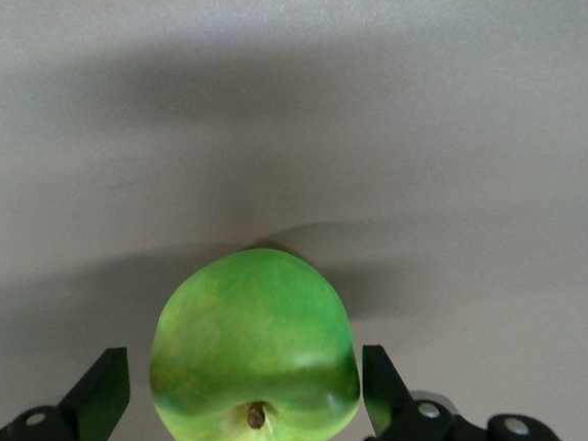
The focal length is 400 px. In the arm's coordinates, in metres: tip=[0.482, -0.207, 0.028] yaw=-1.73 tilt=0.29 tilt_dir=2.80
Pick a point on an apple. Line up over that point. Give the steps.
Apple: pixel (254, 372)
Where the gripper would land: (245, 354)
Offset right in the picture ~ 0.007 m
Offset up in the picture ~ 0.022 m (measured parallel to the ground, though from here the point appears below the landing spot)
Picture right, in the arm's axes = (cos(yaw), sin(yaw)) = (cos(-1.73), sin(-1.73)) = (-0.159, -0.987)
Picture up, in the arm's axes = (-sin(yaw), cos(yaw)) = (0.987, -0.159)
Move = offset right * picture right + offset up * picture up = 0.007 * (-0.159, -0.987) + 0.022 * (0.987, -0.159) = (0.021, -0.010) m
Goal = tip + move = (0.482, -0.207) + (0.021, -0.010) = (0.503, -0.217) m
Distance to move = sqrt(0.021**2 + (-0.010)**2) = 0.023 m
Lined up before moving (within 0.02 m)? 0.023 >= 0.02, so no
